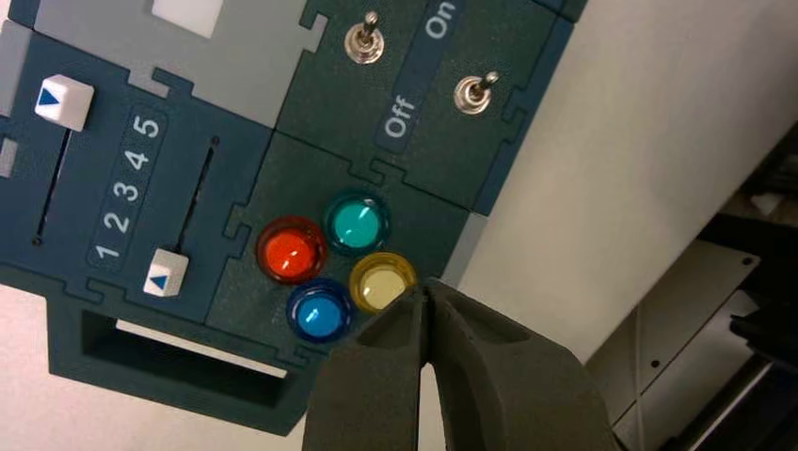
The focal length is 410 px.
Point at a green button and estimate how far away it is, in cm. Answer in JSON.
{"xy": [356, 225], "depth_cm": 18.4}
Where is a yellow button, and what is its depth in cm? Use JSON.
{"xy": [381, 283], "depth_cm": 19.4}
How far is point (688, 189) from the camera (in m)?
0.31
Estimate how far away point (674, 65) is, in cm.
28.4
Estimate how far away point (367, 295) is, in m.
0.19
